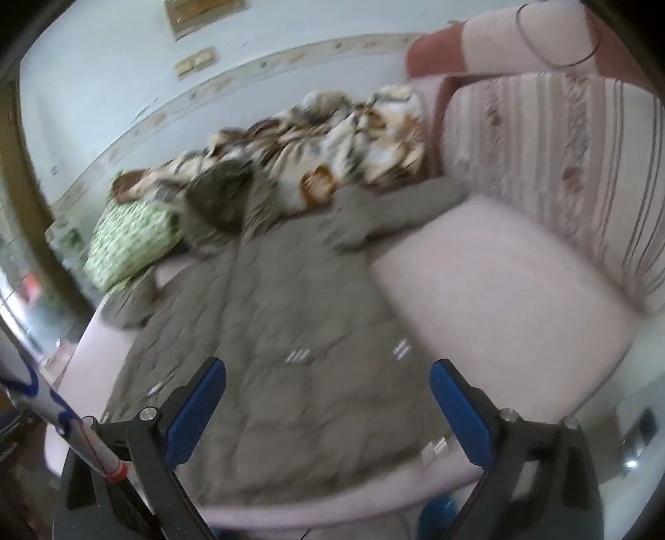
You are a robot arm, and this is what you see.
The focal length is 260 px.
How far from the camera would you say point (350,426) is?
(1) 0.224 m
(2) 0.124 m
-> (1) 0.224 m
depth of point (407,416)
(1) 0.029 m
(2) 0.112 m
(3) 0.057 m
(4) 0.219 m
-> (4) 0.219 m
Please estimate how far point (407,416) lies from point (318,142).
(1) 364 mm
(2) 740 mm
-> (2) 740 mm
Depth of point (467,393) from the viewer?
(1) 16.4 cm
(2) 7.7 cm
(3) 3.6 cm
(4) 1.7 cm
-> (2) 7.7 cm
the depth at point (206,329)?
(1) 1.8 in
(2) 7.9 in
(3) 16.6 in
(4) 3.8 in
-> (3) 16.6 in
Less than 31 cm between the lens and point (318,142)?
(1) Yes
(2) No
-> (2) No
